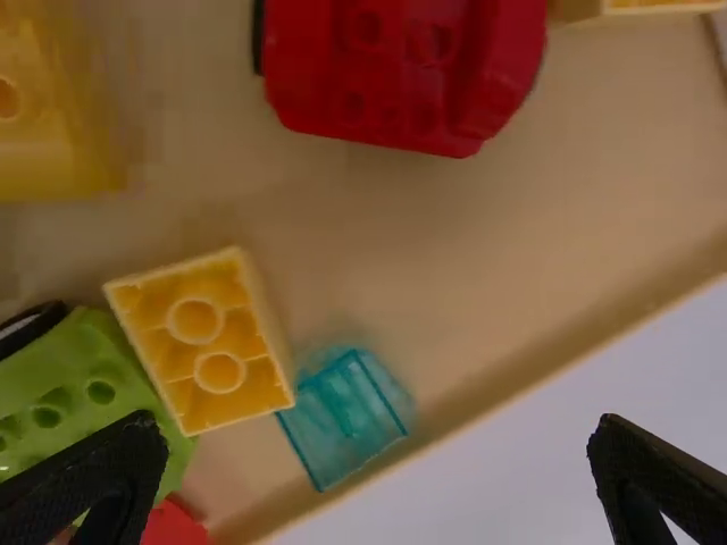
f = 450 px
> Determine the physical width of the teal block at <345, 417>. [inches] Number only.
1.4
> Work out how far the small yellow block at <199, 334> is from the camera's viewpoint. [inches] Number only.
4.4
